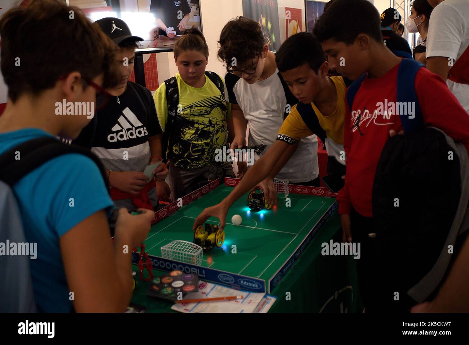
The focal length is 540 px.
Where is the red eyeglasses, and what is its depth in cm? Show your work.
Position in the image: (99, 93)
Endpoints: (65, 75), (107, 101)
Size in the image = √((107 - 65)² + (101 - 75)²) = 49 px
Physical size ≈ 13.7 cm
Depth = focal length · physical size / size in the image = 540 · 13.7 / 49 = 151.0 cm
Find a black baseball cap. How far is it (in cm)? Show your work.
Position in the image: (117, 30)
Endpoints: (96, 20), (141, 40)
Size in the image = √((141 - 96)² + (40 - 20)²) = 49 px
Physical size ≈ 21.7 cm
Depth = focal length · physical size / size in the image = 540 · 21.7 / 49 = 239.1 cm
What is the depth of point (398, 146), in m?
1.749
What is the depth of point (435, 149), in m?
1.660
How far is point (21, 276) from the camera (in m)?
1.304
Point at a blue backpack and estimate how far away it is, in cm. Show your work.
Position in the image: (402, 93)
Endpoints: (361, 75), (420, 107)
Size in the image = √((420 - 361)² + (107 - 75)²) = 67 px
Physical size ≈ 22.3 cm
Depth = focal length · physical size / size in the image = 540 · 22.3 / 67 = 179.7 cm
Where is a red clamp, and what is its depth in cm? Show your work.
Position in the image: (144, 263)
Endpoints: (140, 244), (148, 281)
Size in the image = √((148 - 140)² + (281 - 244)²) = 38 px
Physical size ≈ 13.0 cm
Depth = focal length · physical size / size in the image = 540 · 13.0 / 38 = 184.7 cm
